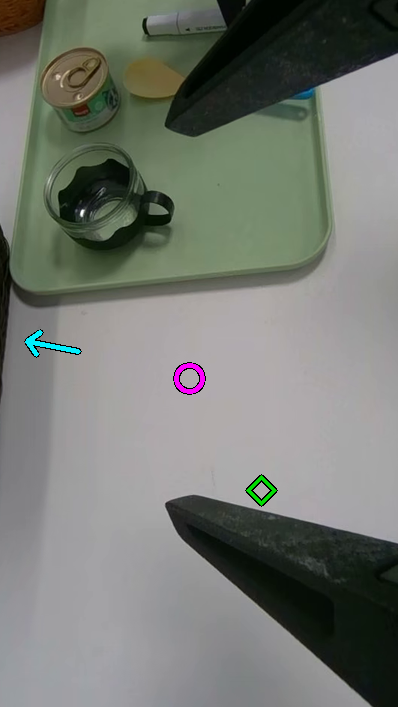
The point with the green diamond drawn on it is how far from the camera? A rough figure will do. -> Estimated at 32 centimetres.
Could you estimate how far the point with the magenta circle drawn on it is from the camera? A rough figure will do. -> 36 centimetres.
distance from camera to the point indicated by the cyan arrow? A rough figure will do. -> It's 40 centimetres away.
